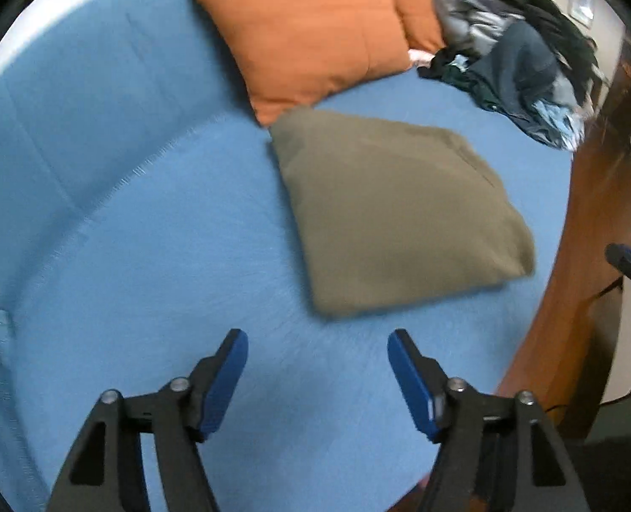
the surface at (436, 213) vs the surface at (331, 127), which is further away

the surface at (331, 127)

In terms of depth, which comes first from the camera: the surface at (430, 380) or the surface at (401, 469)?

the surface at (430, 380)

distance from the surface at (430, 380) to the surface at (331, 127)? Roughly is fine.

305 mm

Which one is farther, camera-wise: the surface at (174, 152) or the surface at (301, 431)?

the surface at (174, 152)

